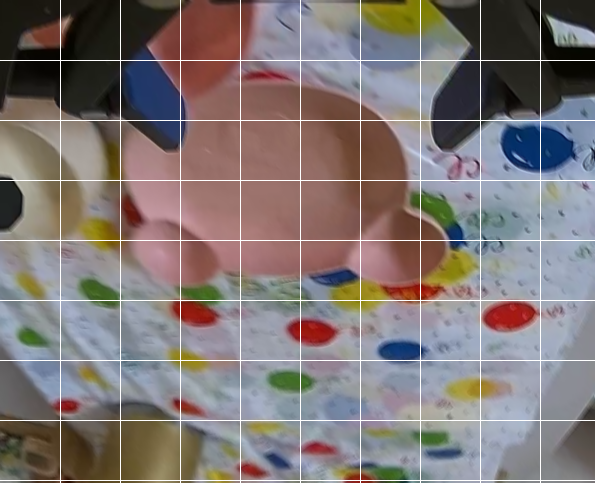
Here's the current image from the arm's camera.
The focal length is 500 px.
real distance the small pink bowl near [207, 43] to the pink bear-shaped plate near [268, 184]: 13cm
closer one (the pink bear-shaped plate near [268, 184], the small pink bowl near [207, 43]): The small pink bowl
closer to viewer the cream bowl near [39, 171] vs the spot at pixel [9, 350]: The cream bowl near [39, 171]
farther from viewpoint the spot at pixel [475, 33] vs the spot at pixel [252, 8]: The spot at pixel [252, 8]
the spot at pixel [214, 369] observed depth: 55cm
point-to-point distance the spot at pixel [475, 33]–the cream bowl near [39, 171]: 40cm
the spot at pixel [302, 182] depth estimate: 36cm
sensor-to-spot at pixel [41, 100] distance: 31cm
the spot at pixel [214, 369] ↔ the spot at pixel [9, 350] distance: 30cm
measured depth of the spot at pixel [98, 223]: 42cm
